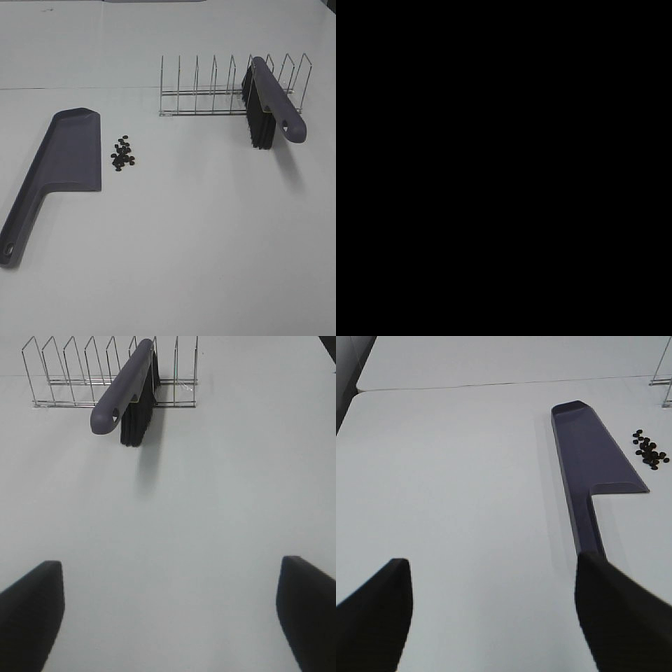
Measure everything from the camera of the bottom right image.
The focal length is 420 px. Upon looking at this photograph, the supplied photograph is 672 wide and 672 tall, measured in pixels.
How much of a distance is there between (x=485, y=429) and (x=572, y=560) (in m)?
0.23

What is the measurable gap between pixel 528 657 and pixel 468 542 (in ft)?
0.44

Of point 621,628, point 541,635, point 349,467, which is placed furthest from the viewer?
point 349,467

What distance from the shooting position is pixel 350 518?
465 millimetres

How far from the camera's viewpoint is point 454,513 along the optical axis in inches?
18.46

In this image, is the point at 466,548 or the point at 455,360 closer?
the point at 466,548

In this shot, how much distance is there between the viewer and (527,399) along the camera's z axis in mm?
609

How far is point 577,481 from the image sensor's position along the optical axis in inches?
19.61

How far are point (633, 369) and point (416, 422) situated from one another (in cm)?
33.7

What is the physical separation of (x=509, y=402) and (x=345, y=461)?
9.38 inches

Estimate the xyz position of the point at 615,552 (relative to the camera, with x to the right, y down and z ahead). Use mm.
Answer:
(112, 48, 436)

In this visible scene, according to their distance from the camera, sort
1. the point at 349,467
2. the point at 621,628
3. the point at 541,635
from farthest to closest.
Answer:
the point at 349,467, the point at 541,635, the point at 621,628

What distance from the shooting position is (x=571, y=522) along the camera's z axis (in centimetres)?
46.0

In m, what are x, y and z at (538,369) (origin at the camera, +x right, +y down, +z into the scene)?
(0.053, -0.207, 0.659)

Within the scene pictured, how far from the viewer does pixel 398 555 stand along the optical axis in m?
0.43

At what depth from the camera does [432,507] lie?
47.5cm

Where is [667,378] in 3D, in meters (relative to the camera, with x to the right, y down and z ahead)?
(0.240, -0.185, 0.639)

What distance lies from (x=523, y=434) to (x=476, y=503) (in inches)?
5.25

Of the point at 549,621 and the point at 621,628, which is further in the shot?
the point at 549,621

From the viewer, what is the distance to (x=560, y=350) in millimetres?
694

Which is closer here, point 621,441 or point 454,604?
point 454,604

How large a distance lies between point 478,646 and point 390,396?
1.321 feet

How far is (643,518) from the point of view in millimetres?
465
